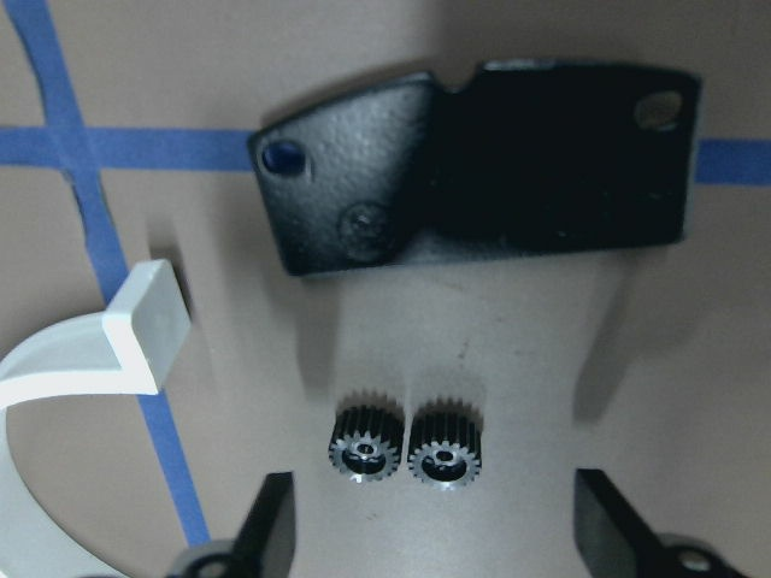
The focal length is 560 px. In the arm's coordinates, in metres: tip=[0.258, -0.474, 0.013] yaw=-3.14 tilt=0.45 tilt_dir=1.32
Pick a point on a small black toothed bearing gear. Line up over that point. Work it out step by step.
Small black toothed bearing gear: pixel (365, 444)
Spot straight below the gripper: (434, 457)
Gap right in the picture ≈ -0.022 m
Gap up in the picture ≈ 0.002 m
Picture right, in the arm's axes = (cos(yaw), sin(yaw)) = (cos(-3.14), sin(-3.14)) = (-1.000, -0.002)
Picture up, in the arm's axes = (-sin(yaw), cos(yaw)) = (0.002, -1.000)
Move = gap right · picture right + gap up · picture up = -0.022 · (-1.000, -0.002) + 0.002 · (0.002, -1.000) = (0.022, -0.002) m
Target = tip + move = (0.258, -0.474) + (0.022, -0.002) = (0.280, -0.476) m
Length of the move = √(0.022² + (-0.002)²) = 0.022 m
Lined up before moving (within 0.02 m)? 0.022 ≥ 0.02, so no
